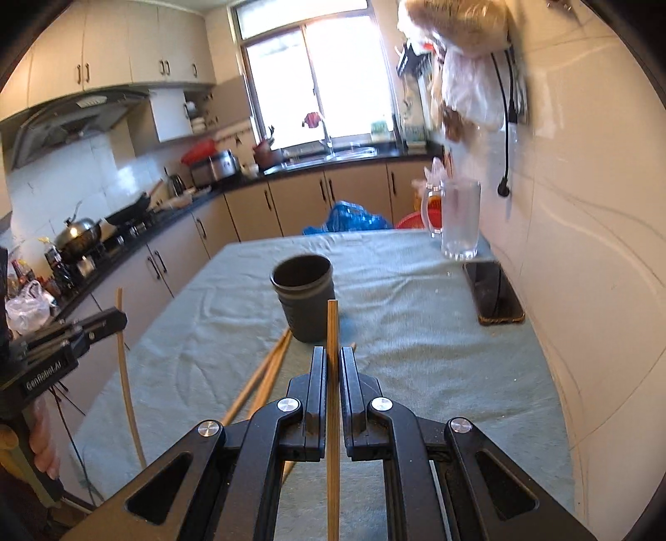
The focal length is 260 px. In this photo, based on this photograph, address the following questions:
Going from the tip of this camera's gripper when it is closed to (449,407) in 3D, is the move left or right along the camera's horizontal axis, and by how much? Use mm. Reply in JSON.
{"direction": "right", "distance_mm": 132}

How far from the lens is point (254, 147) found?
5.533ft

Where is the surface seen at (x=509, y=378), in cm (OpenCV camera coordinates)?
(21.9, 11.1, 23.9)

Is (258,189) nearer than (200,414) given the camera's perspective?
No

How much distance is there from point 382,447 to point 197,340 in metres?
0.417

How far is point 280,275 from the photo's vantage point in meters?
0.345

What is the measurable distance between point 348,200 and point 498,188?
1.034 meters

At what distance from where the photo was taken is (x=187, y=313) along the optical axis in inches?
18.56

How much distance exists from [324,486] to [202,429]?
199 millimetres

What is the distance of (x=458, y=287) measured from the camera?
396 mm

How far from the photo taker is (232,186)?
1567 mm

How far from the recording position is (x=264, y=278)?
1.748 feet

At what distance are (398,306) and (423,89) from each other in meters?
1.541

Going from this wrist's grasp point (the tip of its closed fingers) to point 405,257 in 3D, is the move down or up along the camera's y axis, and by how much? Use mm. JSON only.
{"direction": "up", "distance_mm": 97}

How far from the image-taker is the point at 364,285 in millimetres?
451

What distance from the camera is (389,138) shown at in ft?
5.483

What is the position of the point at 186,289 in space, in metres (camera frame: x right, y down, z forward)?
(-0.349, 0.004, 0.562)

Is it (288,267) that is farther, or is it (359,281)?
(359,281)

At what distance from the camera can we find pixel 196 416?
0.899 feet

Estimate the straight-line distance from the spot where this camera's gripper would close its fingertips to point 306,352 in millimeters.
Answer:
226

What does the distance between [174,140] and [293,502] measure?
6.906 feet

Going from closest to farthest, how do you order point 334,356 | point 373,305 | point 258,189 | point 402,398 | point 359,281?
point 334,356
point 402,398
point 373,305
point 359,281
point 258,189

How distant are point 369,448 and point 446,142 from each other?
142.5cm

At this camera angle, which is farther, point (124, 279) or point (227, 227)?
point (227, 227)

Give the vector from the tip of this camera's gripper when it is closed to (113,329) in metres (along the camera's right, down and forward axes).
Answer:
(-0.180, -0.001, 0.025)

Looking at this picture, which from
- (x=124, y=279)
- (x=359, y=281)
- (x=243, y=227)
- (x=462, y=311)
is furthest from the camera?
(x=243, y=227)

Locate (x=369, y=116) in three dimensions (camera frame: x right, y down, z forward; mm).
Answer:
(319, -1334, 1658)
